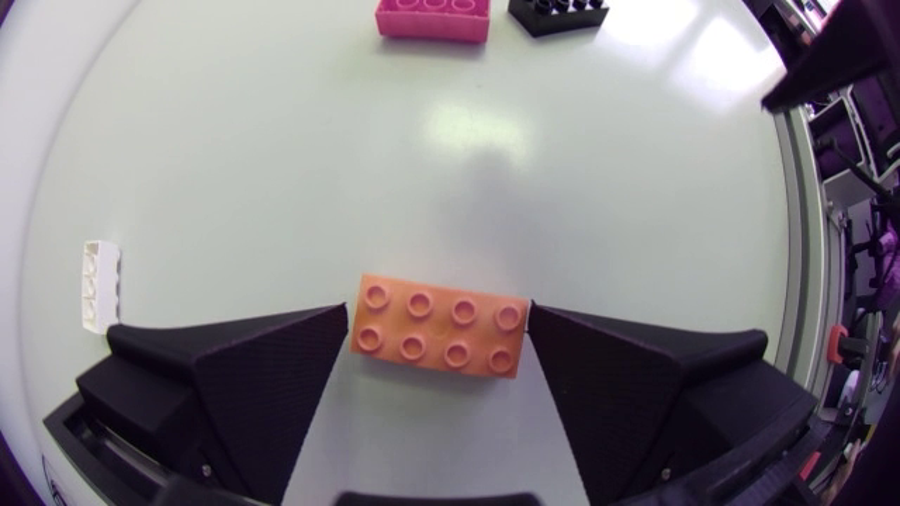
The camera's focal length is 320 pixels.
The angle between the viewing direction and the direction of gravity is 8°.
